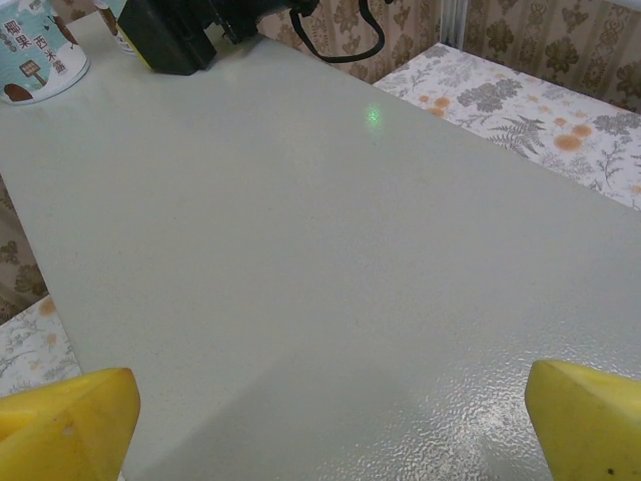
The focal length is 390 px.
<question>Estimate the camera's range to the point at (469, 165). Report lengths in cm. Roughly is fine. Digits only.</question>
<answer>19</answer>
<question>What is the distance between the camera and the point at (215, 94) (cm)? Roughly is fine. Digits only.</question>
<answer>26</answer>
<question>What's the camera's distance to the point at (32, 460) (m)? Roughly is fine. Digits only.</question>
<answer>0.06</answer>
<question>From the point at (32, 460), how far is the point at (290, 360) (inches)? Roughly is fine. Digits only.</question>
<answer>4</answer>
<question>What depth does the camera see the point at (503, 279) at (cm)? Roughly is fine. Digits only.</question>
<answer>15</answer>
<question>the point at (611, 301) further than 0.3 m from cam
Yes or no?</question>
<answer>no</answer>
